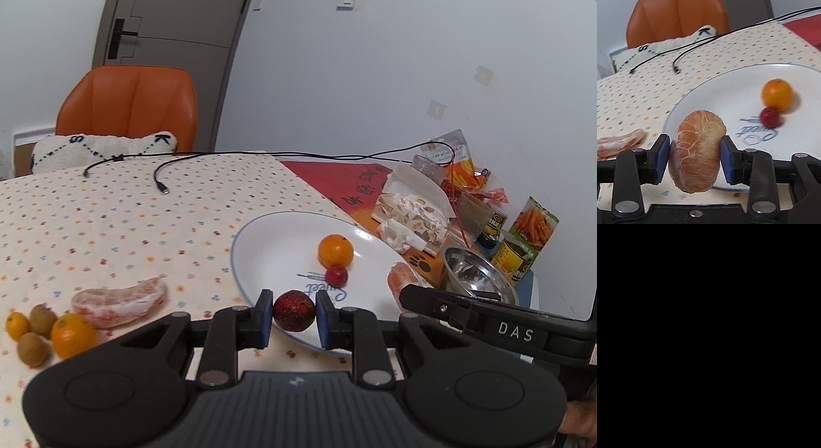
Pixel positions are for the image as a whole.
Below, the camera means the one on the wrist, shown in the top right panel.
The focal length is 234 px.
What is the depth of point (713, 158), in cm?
11.8
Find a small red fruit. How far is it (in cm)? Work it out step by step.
Position in the image: (771, 116)
Opposite edges: (769, 107), (771, 129)
Size in pixels = sqrt((771 - 769)^2 + (129 - 107)^2) = 22 px
True size ≈ 2.5 cm
Depth = focal length * true size / size in pixels = 234 * 2.5 / 22 = 26.6 cm
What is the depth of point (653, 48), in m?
0.937
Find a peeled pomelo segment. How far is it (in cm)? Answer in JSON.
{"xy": [696, 155], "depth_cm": 11.6}
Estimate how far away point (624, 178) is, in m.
0.072
